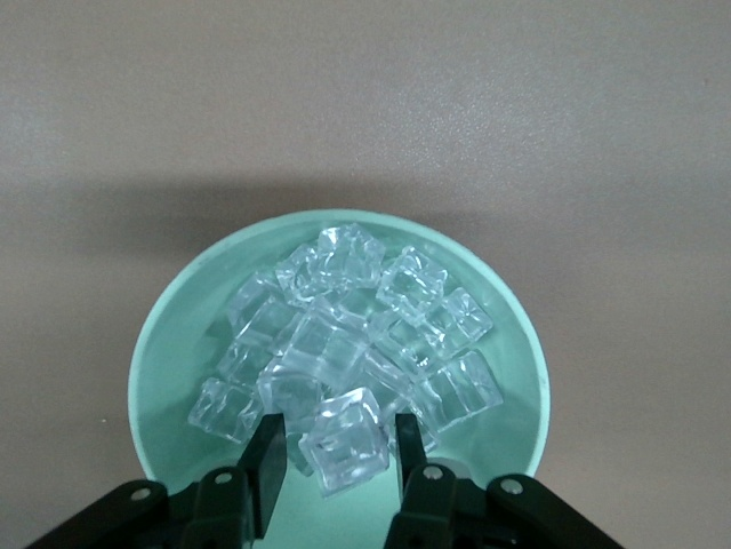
**At what distance from the camera does the mint-green bowl at 147,364 appear? Reply in plain English.**
Approximately 14.1cm.

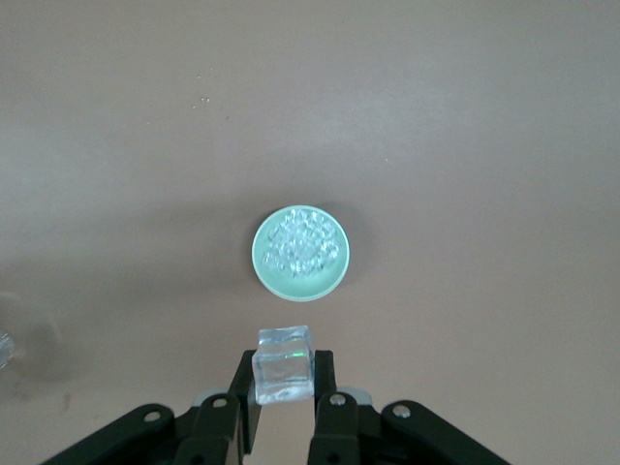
**At what distance from the camera does the bowl at 266,273 appear? Reply in plain English.**
Approximately 53.6cm.

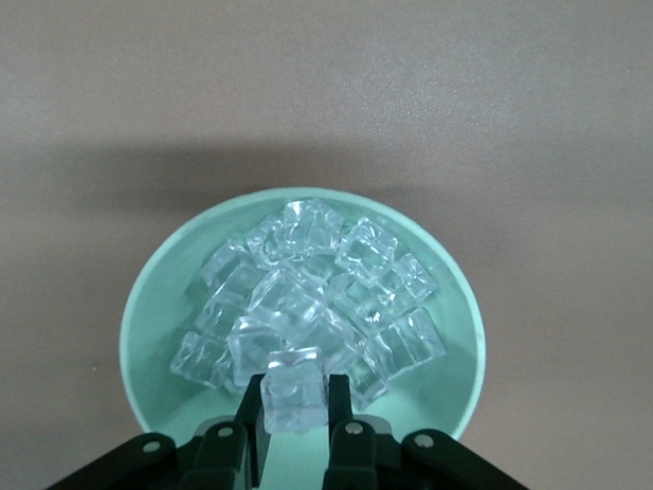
**At what distance from the camera does point 94,57 appear? Reply in plain English.**
Approximately 17.4cm.

